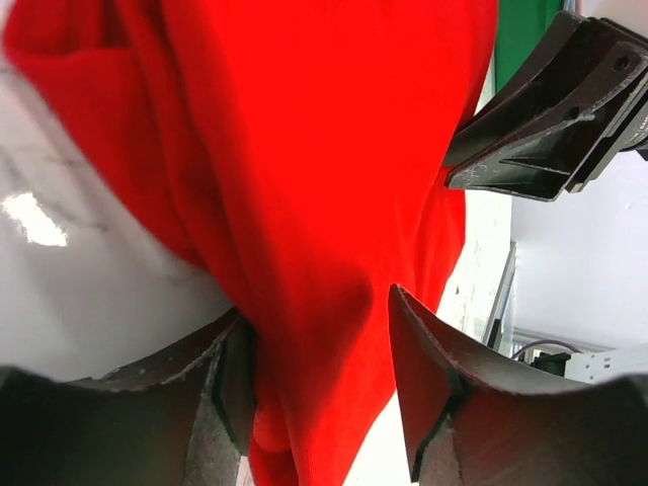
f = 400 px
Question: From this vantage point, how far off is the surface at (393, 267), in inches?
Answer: 7.1 inches

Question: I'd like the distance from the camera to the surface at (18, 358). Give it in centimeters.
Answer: 8.5 centimeters

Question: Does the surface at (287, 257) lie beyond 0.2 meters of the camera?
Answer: no

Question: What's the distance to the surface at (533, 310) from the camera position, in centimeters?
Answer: 95.0 centimeters

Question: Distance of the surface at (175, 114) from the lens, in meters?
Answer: 0.094 meters

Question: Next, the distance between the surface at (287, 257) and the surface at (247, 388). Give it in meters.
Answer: 0.038 meters

